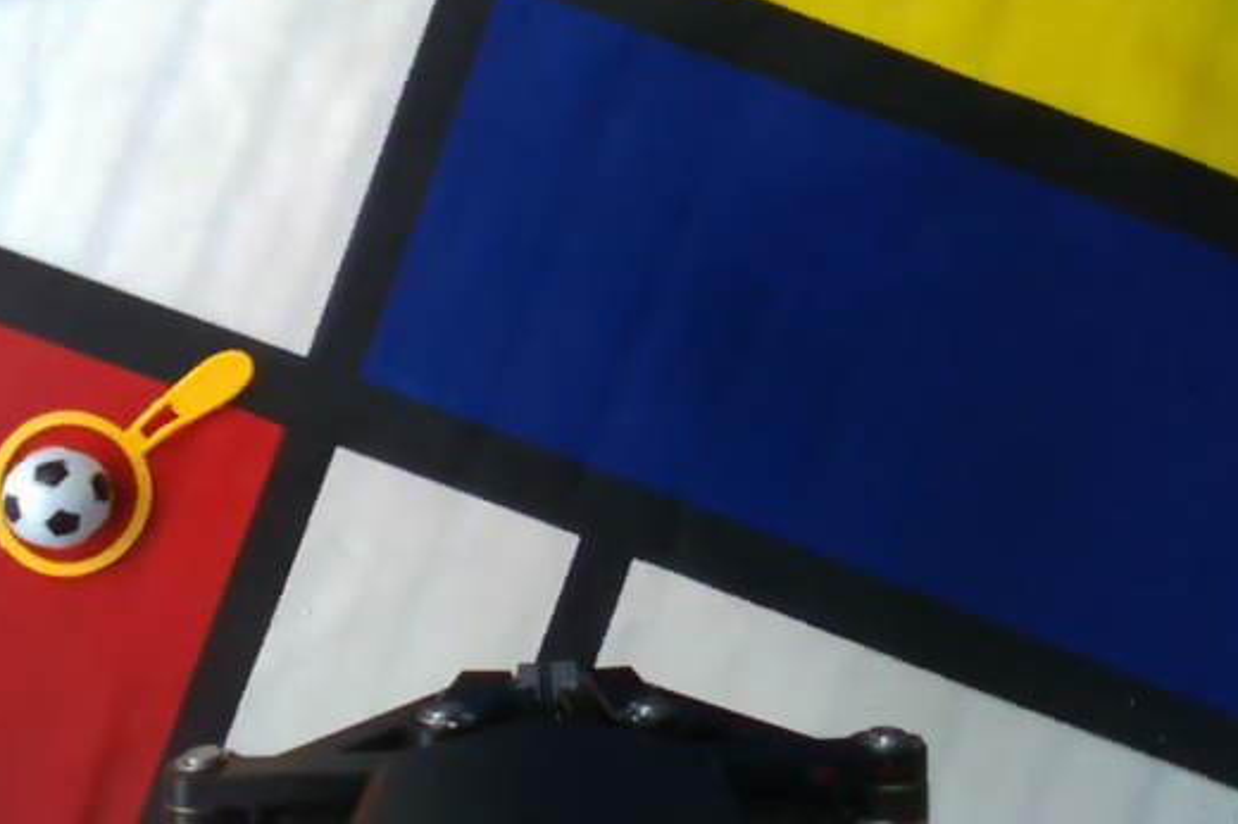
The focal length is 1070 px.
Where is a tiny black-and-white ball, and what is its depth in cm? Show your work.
Pixel: (60, 491)
Edge pixels: (19, 535), (94, 460)
Size in the image = √((94 − 19)² + (535 − 460)²) = 106 px
Physical size ≈ 3.5 cm
Distance = focal length × physical size ÷ size in the image = 1070 × 3.5 ÷ 106 = 35.3 cm
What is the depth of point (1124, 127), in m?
0.402
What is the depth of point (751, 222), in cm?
40.1
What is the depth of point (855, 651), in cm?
39.9
